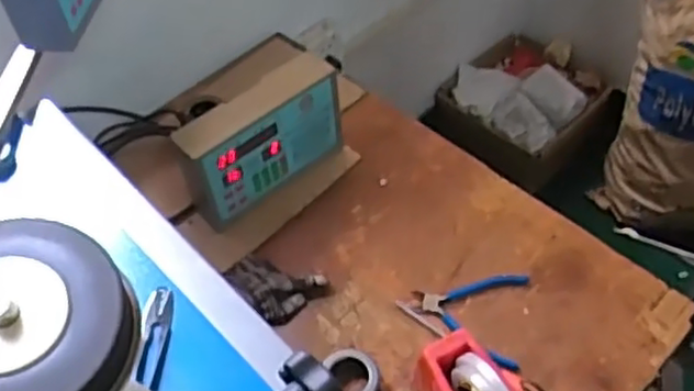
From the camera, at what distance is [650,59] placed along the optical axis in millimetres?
1400

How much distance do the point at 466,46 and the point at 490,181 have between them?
2.693 feet

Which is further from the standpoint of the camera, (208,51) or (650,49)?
(650,49)

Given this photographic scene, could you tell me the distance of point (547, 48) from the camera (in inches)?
71.33

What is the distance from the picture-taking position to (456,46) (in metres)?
1.723

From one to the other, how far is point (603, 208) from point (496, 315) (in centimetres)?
94.0

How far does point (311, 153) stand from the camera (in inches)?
39.48

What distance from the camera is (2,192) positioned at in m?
0.722

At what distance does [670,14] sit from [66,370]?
1.254m

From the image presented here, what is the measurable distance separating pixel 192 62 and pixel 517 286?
0.590 meters

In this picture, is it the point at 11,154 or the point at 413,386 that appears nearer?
the point at 11,154

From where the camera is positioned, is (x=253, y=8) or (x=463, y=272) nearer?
(x=463, y=272)

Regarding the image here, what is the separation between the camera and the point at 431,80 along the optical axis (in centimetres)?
172.0

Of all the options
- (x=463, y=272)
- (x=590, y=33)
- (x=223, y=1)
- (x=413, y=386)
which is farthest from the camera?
(x=590, y=33)

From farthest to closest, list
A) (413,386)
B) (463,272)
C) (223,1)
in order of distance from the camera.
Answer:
(223,1), (463,272), (413,386)

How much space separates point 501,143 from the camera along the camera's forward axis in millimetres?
1648

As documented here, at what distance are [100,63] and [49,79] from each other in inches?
3.17

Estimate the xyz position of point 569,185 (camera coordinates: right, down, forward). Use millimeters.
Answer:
(565, -26, 1863)

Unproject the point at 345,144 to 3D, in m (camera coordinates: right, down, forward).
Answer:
(-0.002, -0.074, 1.059)

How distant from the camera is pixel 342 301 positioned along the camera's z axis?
0.914 metres

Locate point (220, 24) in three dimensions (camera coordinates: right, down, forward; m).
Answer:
(-0.196, -0.263, 1.132)

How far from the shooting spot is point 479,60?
5.989 ft

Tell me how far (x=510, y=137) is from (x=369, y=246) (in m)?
0.788
